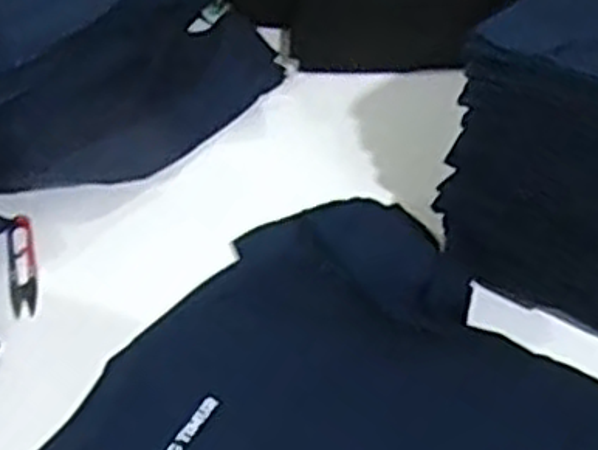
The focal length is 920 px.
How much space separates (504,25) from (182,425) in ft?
1.353

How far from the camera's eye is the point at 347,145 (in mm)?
965

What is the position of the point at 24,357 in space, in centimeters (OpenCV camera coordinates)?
(-23.9, 11.5, 81.2)

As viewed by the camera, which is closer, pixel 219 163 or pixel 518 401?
pixel 518 401

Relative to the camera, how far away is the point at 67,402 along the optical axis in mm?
772

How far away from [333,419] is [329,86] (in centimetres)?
42.1

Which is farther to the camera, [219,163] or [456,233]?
[219,163]

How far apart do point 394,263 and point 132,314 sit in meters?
0.237

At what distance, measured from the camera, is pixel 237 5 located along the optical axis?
3.635 feet

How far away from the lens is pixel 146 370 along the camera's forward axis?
785 mm

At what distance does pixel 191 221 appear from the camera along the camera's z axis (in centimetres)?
89.0

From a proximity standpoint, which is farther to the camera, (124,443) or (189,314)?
(189,314)

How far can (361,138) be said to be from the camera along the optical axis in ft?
3.188

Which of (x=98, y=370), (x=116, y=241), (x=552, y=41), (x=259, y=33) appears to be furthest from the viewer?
(x=259, y=33)

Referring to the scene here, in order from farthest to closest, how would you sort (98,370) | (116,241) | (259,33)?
(259,33) → (116,241) → (98,370)

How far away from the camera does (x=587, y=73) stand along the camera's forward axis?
69.2 cm

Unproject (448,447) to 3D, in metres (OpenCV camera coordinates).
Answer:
(0.122, 0.181, 0.751)

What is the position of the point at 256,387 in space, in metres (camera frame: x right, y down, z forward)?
(-0.035, 0.133, 0.762)

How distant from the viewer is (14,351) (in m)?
0.816

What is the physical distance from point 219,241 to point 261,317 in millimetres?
108

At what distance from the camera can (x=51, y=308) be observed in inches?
33.29

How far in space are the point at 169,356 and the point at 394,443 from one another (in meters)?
0.202

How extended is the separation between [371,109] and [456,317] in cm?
30.4
